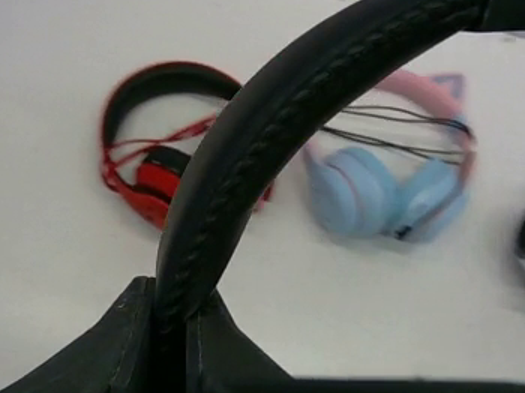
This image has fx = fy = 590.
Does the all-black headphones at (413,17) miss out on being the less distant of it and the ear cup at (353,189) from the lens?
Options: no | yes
no
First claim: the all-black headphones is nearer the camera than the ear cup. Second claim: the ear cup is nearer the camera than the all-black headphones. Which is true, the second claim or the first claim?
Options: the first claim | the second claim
the first claim
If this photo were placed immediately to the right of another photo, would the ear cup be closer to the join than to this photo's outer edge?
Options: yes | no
no
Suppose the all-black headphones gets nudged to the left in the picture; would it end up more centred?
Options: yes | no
yes
